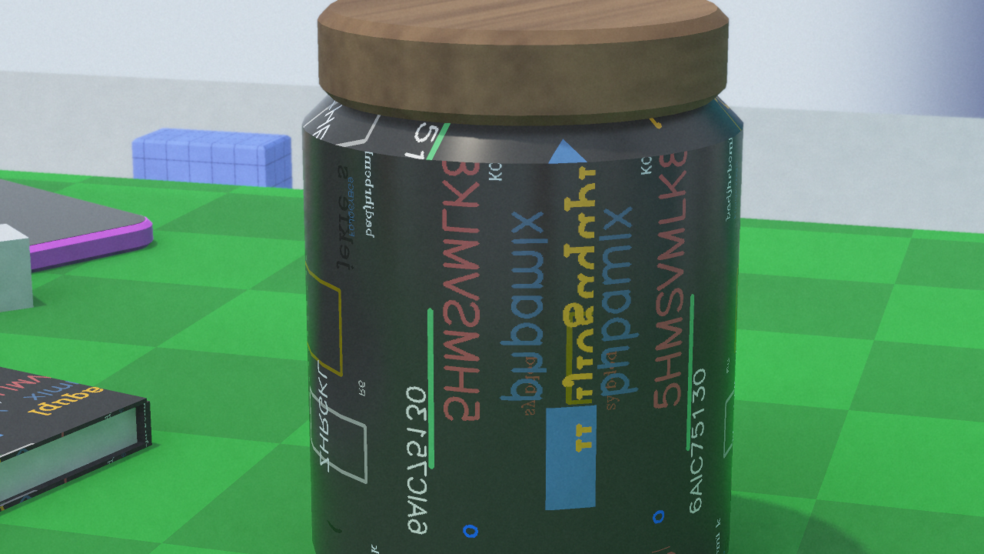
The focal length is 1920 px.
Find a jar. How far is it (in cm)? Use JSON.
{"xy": [522, 277], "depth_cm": 30.3}
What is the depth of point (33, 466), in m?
0.391
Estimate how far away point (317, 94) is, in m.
5.170
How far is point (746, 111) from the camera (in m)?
4.915
